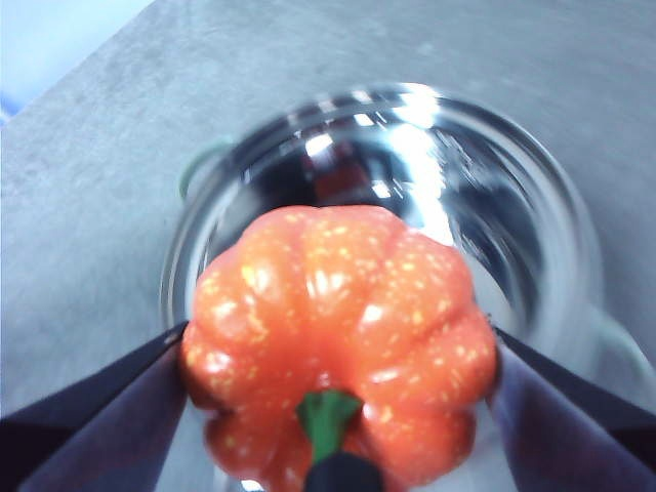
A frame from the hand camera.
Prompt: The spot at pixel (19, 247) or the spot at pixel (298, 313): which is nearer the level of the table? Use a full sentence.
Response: The one that's lower is the spot at pixel (19, 247).

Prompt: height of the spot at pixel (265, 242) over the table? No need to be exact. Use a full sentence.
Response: The spot at pixel (265, 242) is 27 cm above the table.

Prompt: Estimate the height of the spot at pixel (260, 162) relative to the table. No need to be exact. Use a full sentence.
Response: Measured up from the table, the spot at pixel (260, 162) is at 12 cm.

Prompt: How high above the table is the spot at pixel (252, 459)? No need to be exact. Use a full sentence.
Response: Measured up from the table, the spot at pixel (252, 459) is at 24 cm.

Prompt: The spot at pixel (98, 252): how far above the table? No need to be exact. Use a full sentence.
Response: Relative to the table, the height of the spot at pixel (98, 252) is 0 cm.

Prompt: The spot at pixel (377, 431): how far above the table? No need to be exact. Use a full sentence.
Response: Relative to the table, the height of the spot at pixel (377, 431) is 25 cm.

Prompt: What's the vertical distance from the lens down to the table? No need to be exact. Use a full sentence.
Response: The camera is 36 cm above the table.

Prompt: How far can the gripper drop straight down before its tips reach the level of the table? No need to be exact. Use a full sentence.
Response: The fingertips are 23 cm off the table.

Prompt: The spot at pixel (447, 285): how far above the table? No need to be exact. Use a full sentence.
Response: The spot at pixel (447, 285) is 25 cm above the table.

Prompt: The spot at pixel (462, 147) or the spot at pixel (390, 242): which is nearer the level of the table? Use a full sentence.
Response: Of the spot at pixel (462, 147) and the spot at pixel (390, 242), the spot at pixel (462, 147) is lower.

